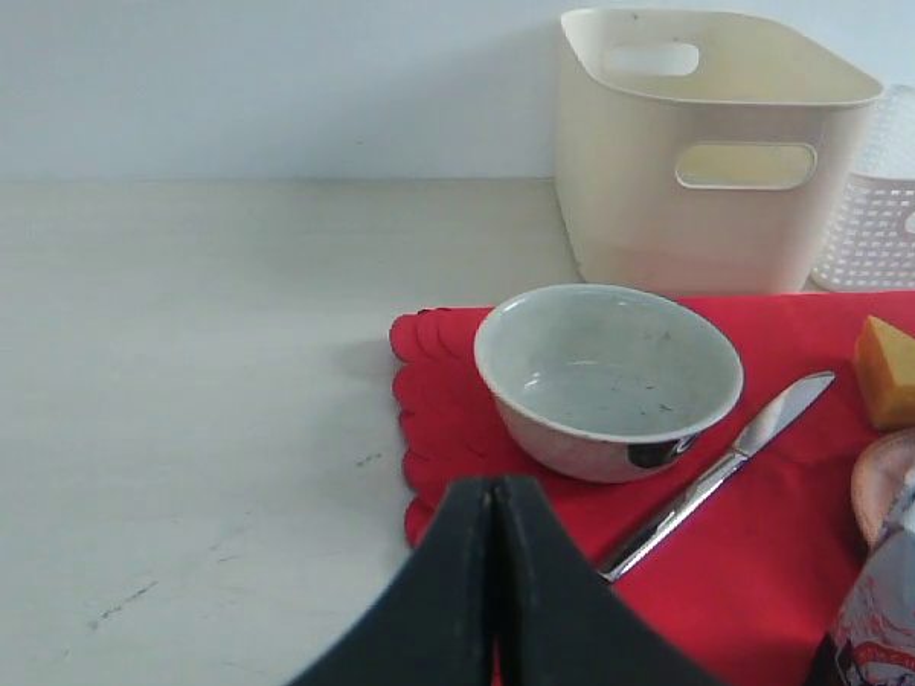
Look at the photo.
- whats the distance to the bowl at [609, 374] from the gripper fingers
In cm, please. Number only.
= 29.3
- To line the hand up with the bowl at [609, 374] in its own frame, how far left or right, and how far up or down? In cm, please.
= right 6.5; down 9.2
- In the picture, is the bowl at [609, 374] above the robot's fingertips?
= yes
